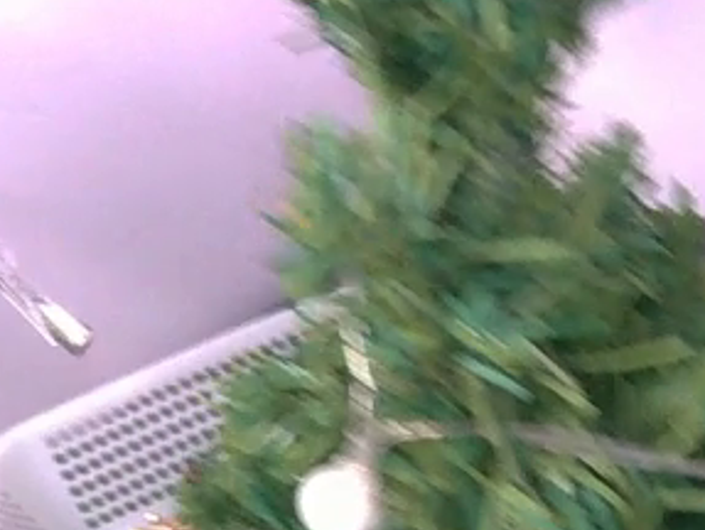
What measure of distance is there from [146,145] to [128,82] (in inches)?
2.34

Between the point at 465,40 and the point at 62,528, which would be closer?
the point at 465,40

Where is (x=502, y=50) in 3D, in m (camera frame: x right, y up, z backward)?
(0.027, 0.039, -0.186)

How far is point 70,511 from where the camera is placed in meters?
0.671

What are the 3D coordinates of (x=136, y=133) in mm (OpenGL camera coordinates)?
(-198, 119, -874)

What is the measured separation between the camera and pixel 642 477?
18.9 cm

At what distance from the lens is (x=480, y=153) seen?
191 millimetres

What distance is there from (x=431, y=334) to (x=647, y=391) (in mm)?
51

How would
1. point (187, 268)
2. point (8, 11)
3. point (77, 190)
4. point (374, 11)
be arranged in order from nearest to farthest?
point (374, 11)
point (8, 11)
point (77, 190)
point (187, 268)

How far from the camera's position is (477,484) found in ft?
0.585

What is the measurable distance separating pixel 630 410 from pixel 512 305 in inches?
1.38

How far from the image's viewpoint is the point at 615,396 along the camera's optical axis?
0.202 metres

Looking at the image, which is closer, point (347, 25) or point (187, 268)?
point (347, 25)

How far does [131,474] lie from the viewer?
0.693 meters

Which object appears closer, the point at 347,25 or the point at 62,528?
the point at 347,25

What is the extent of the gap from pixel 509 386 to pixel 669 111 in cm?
71.7

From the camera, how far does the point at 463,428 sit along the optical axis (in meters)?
0.179

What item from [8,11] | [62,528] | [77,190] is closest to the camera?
[62,528]

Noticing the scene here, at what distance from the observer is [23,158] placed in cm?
80.8

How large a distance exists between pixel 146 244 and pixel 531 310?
0.747 meters

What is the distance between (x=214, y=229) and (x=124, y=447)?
1.017 ft

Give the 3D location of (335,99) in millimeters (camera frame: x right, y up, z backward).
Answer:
(-20, 168, -1011)

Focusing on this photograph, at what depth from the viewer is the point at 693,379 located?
20.5cm
